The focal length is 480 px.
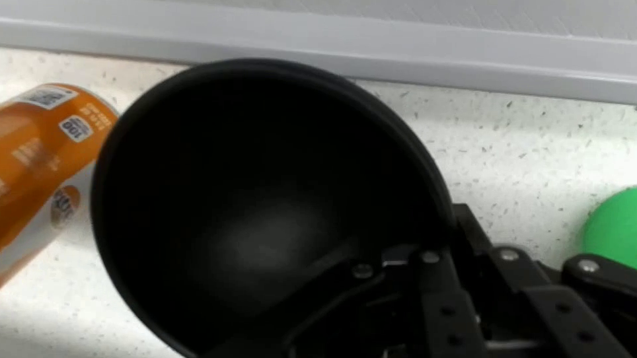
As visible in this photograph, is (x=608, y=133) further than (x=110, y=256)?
Yes

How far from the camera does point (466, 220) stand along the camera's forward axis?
0.15 metres

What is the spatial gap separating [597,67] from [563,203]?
0.07 metres

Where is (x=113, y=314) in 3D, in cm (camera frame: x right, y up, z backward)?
(-12.7, -8.5, -31.2)

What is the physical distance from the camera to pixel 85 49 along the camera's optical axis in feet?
0.69

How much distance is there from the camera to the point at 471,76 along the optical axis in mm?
184

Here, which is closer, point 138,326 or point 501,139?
point 501,139

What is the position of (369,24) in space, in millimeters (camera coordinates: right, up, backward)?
(21, 63, -195)

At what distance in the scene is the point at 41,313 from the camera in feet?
1.06

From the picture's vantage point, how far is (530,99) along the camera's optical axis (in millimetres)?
202

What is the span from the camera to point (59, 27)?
20.8cm

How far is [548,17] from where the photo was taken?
0.18m

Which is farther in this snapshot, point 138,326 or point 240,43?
point 138,326

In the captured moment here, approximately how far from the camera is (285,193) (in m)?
0.20

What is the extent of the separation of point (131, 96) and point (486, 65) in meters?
0.16

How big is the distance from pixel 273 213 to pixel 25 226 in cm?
8.8

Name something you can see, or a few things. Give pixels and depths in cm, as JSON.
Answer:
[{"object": "bowl", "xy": [257, 203], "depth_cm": 19.6}]

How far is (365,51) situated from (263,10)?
0.152ft
